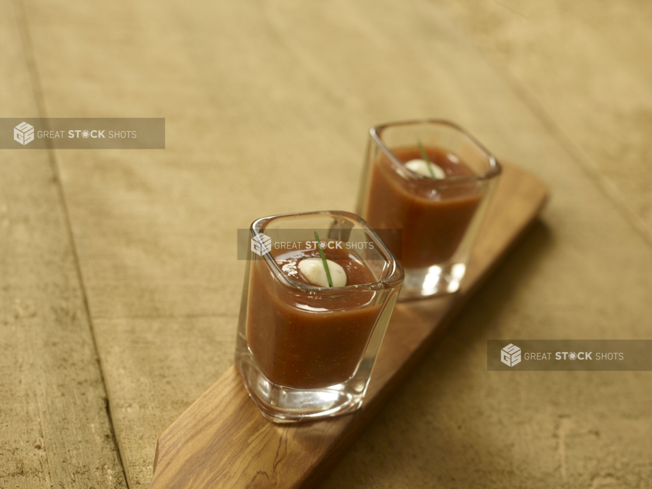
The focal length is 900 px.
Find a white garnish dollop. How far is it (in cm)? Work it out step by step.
Position in the image: (320, 272)
Endpoints: (298, 265), (346, 279)
Size in the image = √((346 - 298)² + (279 - 265)²) = 50 px
True size ≈ 1.6 cm
Depth = focal length × true size / size in the image = 900 × 1.6 / 50 = 28.8 cm
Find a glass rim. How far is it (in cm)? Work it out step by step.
Position in the image: (315, 290)
Endpoints: (252, 237), (404, 273)
Size in the image = √((404 - 252)² + (273 - 237)²) = 156 px
True size ≈ 5.0 cm
Depth = focal length × true size / size in the image = 900 × 5.0 / 156 = 28.8 cm
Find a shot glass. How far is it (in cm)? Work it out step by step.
Position in the image: (311, 318)
Endpoints: (294, 421), (331, 211)
Size in the image = √((331 - 294)² + (421 - 211)²) = 213 px
True size ≈ 7.1 cm
Depth = focal length × true size / size in the image = 900 × 7.1 / 213 = 30.0 cm
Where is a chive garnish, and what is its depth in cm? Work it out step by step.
Position in the image: (323, 260)
Endpoints: (315, 231), (331, 287)
Size in the image = √((331 - 315)² + (287 - 231)²) = 58 px
True size ≈ 1.9 cm
Depth = focal length × true size / size in the image = 900 × 1.9 / 58 = 29.5 cm
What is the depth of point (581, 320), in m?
0.40
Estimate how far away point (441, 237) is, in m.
0.36
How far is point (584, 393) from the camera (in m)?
0.36
